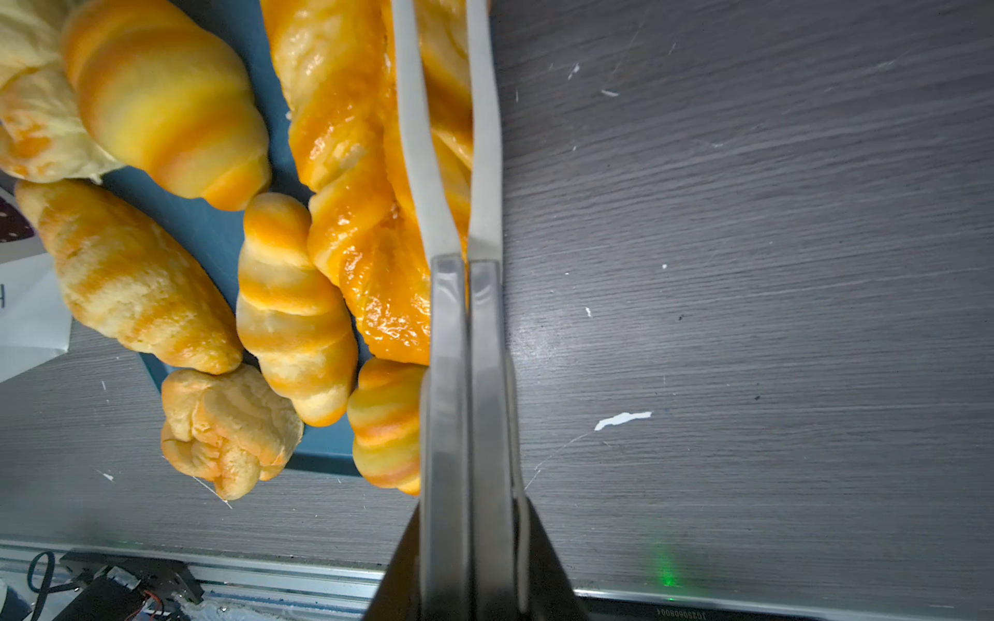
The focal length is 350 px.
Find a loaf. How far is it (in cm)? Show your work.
Location: (233, 430)
Opposite edges: (170, 374), (274, 476)
Span in the image = √((274 - 170)² + (476 - 374)²) = 146 px
True span ≈ 8.9 cm
Depth = focal length × true span / span in the image = 350 × 8.9 / 146 = 21.3 cm
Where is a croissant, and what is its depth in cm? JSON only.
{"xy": [140, 292], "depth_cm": 19.2}
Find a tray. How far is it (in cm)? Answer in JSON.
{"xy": [202, 227], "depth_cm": 21.0}
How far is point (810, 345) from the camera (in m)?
0.177
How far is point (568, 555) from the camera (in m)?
0.273
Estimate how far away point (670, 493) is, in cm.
23.1
